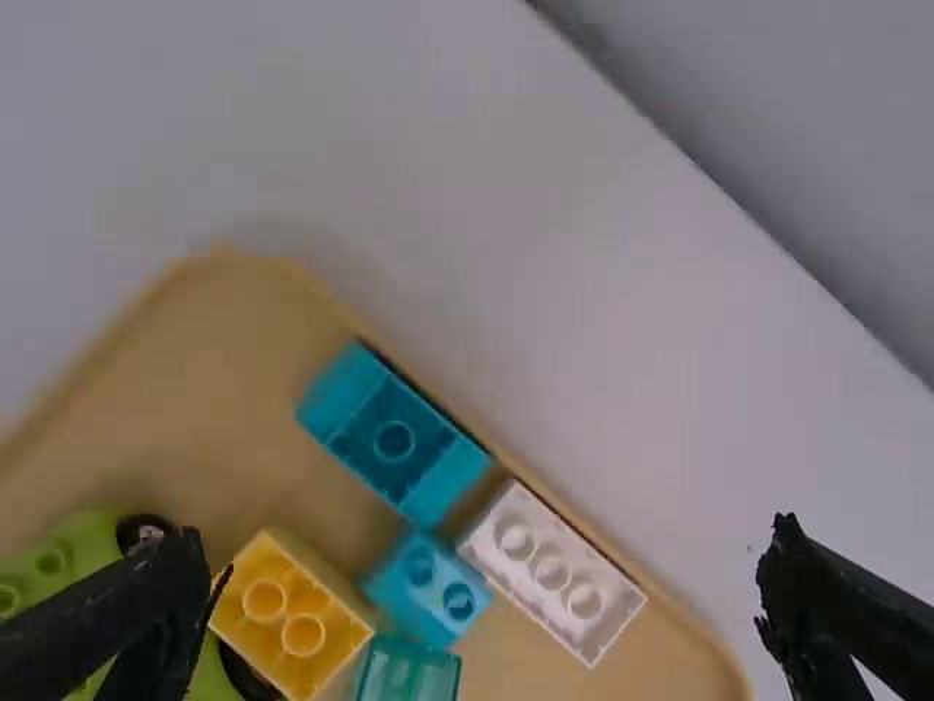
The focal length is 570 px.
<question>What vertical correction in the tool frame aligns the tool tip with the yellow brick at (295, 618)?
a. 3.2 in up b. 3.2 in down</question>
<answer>b. 3.2 in down</answer>
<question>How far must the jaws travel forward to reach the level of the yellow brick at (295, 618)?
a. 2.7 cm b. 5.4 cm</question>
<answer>b. 5.4 cm</answer>
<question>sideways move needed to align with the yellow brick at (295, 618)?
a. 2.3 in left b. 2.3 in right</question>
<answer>a. 2.3 in left</answer>
